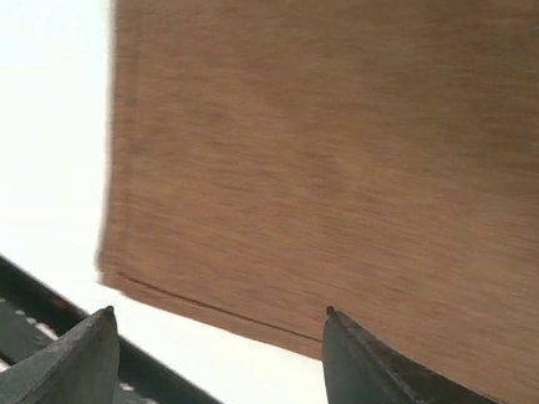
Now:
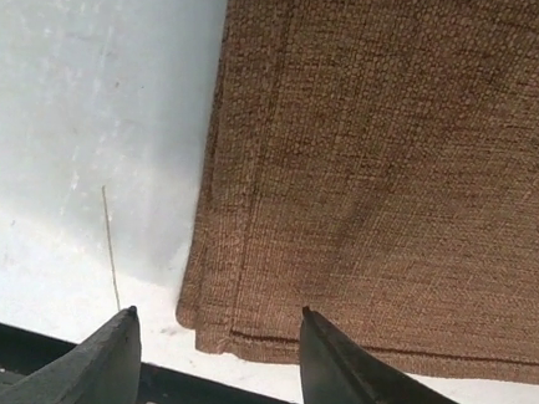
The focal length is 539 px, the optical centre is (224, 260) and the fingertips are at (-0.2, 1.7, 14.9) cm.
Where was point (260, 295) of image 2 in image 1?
[135, 243]
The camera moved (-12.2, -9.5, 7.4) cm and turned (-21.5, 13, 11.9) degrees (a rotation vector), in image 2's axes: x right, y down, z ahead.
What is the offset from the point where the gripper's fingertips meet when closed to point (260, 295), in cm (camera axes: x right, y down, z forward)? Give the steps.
Match in image 1: (135, 243)
Lens distortion: small
With the camera's turn undone = (135, 243) rotated by (21.5, -13, -11.9) degrees = (-37, 56)
Shift in x = -37 - 260 = -297 px
Pixels from centre = -37 - 224 = -261 px
Depth = (focal length * move right - pixels from centre * move ahead) / shift = (539 * (-12.2) - (-261) * 7.4) / (-297) = (-6575.8 - (-1931.4)) / (-297) = -4644.4 / (-297) = 15.6 cm
Right of the camera = (x - centre x) * depth / focal length = (260 - 224) * 15.6 / 539 = 1.0 cm
Down from the camera = (y - centre y) * depth / focal length = (295 - 260) * 15.6 / 539 = 1.0 cm
From the fingertips = (right, down, depth) - fingertips = (1.0, 1.0, 15.6) - (-0.2, 1.7, 14.9) = (1.2, -0.7, 0.7) cm
Between the fingers? maybe
